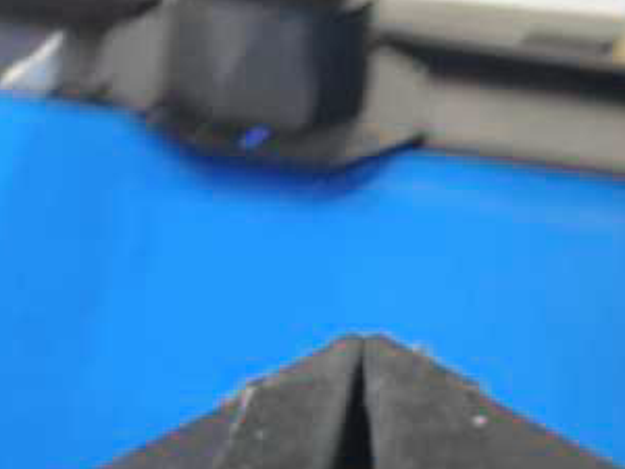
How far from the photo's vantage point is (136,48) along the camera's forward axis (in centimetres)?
83.1

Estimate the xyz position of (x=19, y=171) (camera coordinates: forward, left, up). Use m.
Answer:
(0.718, 0.152, 0.032)

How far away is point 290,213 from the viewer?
2.388 feet

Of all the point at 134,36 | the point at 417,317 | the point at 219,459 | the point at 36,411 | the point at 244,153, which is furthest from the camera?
the point at 134,36

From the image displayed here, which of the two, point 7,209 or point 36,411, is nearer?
point 36,411

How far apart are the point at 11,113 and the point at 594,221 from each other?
334mm

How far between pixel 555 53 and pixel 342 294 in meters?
0.33

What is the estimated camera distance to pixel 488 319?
0.68m

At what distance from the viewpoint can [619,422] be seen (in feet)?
2.05

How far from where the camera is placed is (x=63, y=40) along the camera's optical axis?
87.2 centimetres

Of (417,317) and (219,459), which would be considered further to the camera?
(417,317)

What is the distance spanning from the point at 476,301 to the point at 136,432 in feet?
0.67

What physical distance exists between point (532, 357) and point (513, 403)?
0.04 meters

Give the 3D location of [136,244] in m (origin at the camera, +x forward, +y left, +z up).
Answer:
(0.681, 0.087, -0.005)

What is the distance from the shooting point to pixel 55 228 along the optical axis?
26.83 inches

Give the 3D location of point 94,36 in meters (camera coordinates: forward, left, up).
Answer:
(0.882, 0.139, 0.126)

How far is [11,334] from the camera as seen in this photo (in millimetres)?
607

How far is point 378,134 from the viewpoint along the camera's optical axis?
78.8 cm

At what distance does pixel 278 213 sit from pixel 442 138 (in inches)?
5.46

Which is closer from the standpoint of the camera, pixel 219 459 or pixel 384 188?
pixel 219 459

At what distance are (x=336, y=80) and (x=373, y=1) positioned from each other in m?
0.05

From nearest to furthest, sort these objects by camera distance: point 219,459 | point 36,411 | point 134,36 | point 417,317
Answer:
point 219,459
point 36,411
point 417,317
point 134,36

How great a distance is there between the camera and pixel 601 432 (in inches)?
24.18
